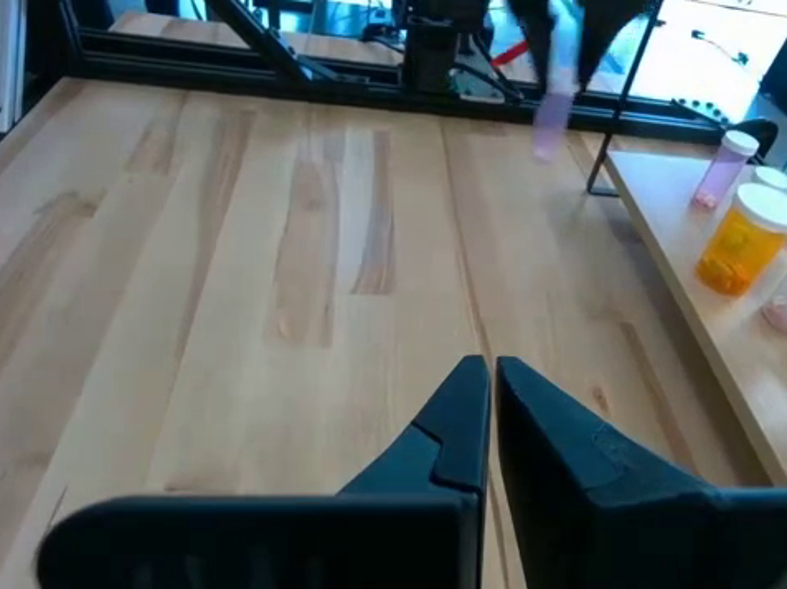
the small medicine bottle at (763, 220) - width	0.041 m
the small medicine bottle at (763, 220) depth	0.334 m
